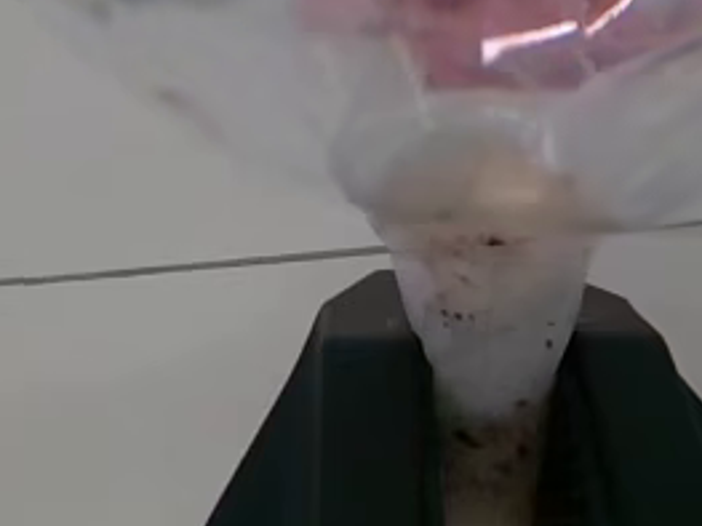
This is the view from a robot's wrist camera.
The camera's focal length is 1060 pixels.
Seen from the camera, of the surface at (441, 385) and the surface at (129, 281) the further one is the surface at (129, 281).
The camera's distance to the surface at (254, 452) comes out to 70mm.
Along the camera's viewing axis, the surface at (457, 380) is 74mm out.
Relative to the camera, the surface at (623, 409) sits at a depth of 72mm.
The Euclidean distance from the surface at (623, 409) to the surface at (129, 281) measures 136mm.
